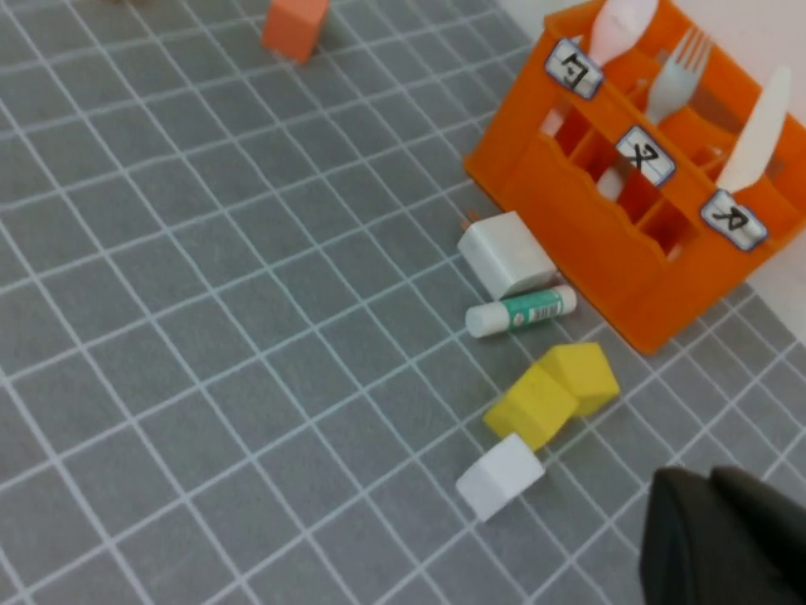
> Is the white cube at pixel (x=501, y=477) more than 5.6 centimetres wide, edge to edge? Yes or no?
No.
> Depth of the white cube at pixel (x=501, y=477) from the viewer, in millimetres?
Around 400 millimetres.
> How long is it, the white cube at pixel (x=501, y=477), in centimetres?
Around 4.5 centimetres long.
